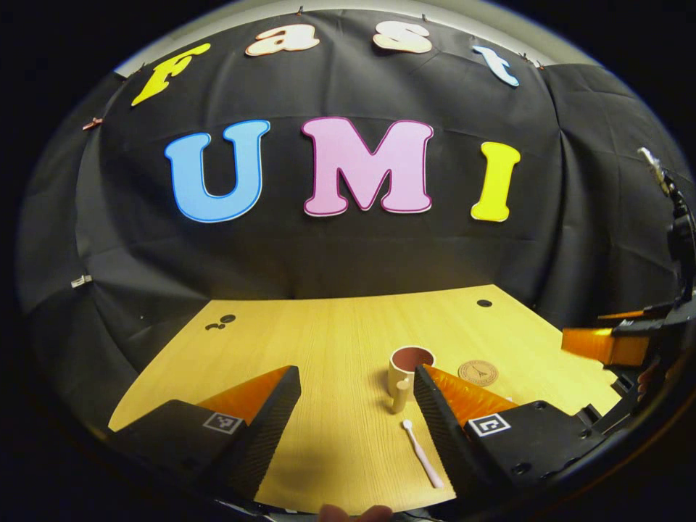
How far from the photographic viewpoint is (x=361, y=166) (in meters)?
0.547

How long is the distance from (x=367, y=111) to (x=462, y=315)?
686 mm

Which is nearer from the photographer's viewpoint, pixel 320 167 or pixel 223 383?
pixel 223 383

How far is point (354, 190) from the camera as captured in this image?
575 millimetres

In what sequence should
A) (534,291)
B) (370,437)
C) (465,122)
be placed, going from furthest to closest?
1. (534,291)
2. (465,122)
3. (370,437)

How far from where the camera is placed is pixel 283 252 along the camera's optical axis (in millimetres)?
640

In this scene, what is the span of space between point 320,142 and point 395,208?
0.280m

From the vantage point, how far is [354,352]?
1.573ft

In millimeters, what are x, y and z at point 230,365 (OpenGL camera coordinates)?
(-262, -257, -414)

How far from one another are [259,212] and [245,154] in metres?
0.185

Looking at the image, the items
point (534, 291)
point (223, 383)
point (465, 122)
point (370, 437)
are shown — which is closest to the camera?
point (370, 437)

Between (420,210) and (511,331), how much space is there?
0.460 metres

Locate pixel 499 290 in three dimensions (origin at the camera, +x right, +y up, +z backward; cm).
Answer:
(56.1, -12.1, -72.7)

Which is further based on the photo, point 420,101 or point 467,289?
point 467,289

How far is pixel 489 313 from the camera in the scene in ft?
1.927

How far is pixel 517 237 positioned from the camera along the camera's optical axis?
65.5 cm

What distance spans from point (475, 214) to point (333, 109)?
1.718ft

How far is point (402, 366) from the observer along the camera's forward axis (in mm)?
358

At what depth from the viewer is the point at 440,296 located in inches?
28.30

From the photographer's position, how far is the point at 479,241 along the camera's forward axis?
65.6cm

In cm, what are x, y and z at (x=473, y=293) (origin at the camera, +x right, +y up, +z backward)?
(43.6, -12.9, -72.0)

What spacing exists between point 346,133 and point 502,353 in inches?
28.13

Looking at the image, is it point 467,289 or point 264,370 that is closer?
point 264,370
